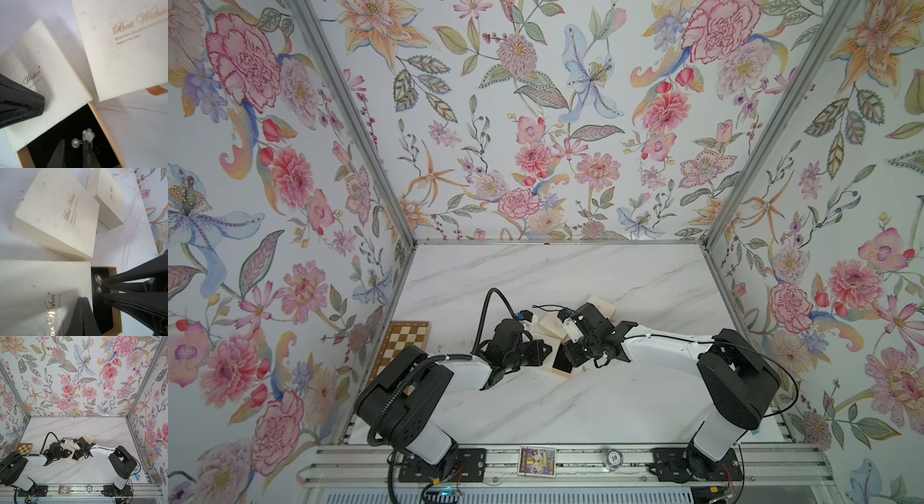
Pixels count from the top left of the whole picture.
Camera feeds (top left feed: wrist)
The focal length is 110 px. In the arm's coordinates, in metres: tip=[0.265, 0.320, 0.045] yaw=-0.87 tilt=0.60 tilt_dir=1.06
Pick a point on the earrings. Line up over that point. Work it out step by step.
Earrings: at (88, 136)
Where the gripper would land: (75, 145)
Error right in the picture ~ 0.012 m
Error up in the picture ~ 0.010 m
Picture right, in the arm's axes = (cos(yaw), sin(yaw)) = (cos(-0.87), sin(-0.87)) = (0.645, -0.764)
Picture up, in the arm's axes = (-sin(yaw), cos(yaw)) = (0.764, 0.645)
Move = error right * picture right + error up * picture up = 0.012 * (0.645, -0.764) + 0.010 * (0.764, 0.645) = (0.015, -0.003) m
Target = tip + move = (0.265, 0.320) + (0.015, -0.003) = (0.280, 0.317) m
Length of the move = sqrt(0.015**2 + (-0.003)**2) = 0.015 m
Lined up before moving (within 0.02 m)? 0.015 < 0.02, so yes
